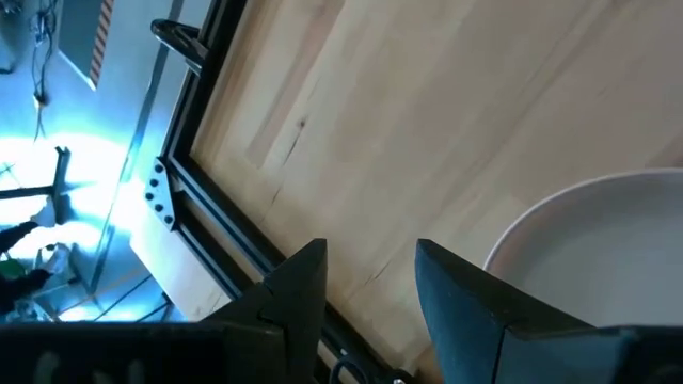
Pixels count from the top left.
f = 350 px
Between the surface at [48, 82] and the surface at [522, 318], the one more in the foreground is the surface at [522, 318].
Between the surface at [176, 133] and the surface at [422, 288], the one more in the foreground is the surface at [422, 288].
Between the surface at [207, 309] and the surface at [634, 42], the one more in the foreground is the surface at [634, 42].
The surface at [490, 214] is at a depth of 23.4 centimetres.
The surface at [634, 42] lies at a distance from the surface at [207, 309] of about 43.4 centimetres.
